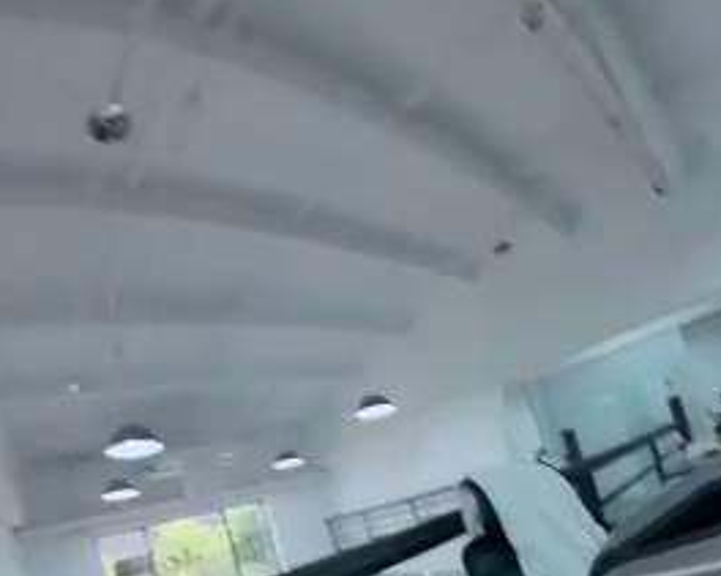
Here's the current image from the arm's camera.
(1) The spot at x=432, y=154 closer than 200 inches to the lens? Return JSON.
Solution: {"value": true}
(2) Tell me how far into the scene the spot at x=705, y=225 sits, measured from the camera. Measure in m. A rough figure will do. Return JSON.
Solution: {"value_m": 3.53}
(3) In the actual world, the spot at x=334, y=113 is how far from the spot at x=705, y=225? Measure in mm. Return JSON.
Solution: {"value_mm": 3636}
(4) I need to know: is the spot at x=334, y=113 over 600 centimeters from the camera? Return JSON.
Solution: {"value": false}
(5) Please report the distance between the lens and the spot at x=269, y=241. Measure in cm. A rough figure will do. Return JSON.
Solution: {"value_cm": 404}
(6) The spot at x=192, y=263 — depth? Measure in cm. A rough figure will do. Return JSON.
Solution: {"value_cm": 398}
